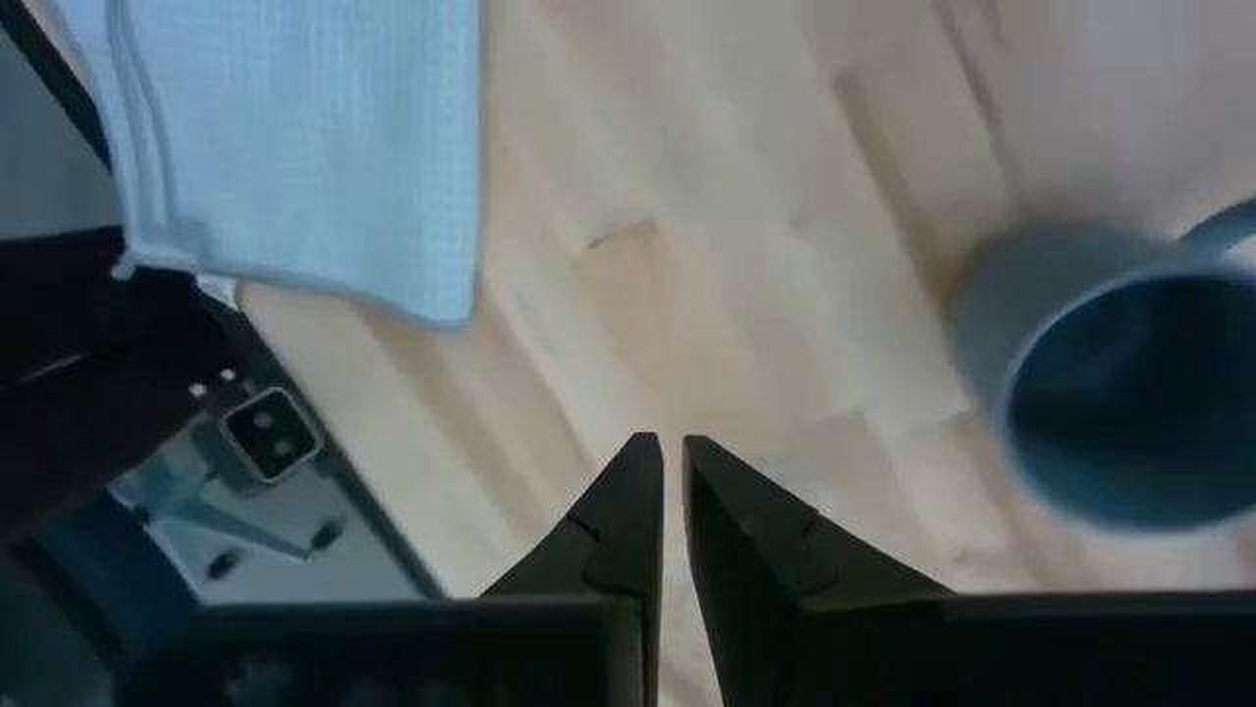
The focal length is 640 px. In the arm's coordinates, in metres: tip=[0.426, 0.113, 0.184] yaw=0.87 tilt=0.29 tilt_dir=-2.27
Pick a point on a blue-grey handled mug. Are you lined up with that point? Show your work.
Blue-grey handled mug: pixel (1105, 313)
Going straight down, the gripper lands at: (774, 248)
Offset right in the picture ≈ 0.130 m
Offset up in the picture ≈ -0.018 m
Picture right, in the arm's axes = (cos(yaw), sin(yaw)) = (cos(0.87), sin(0.87)) = (0.645, 0.764)
Picture up, in the arm's axes = (-sin(yaw), cos(yaw)) = (-0.764, 0.645)
Move = offset right × picture right + offset up × picture up = 0.130 × (0.645, 0.764) + (-0.018) × (-0.764, 0.645) = (0.098, 0.088) m
Target = tip + move = (0.426, 0.113) + (0.098, 0.088) = (0.524, 0.201) m
Length of the move = √(0.098² + 0.088²) = 0.132 m
Lined up (within 0.02 m)? 0.132 ≥ 0.02, so no
